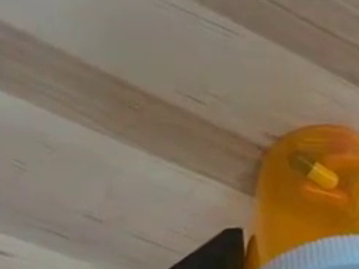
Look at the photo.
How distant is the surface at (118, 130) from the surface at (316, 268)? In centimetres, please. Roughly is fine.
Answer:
Best guess: 8 cm.
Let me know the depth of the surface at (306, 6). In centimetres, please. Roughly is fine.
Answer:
Roughly 12 cm from the viewpoint.
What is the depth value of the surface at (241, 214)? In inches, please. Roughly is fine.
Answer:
The surface at (241, 214) sits about 6 in away.
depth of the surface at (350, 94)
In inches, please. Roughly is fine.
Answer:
5 in from the camera.
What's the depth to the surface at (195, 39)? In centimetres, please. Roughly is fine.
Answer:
I'd say 13 cm.
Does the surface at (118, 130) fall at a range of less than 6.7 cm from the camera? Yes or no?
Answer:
No.
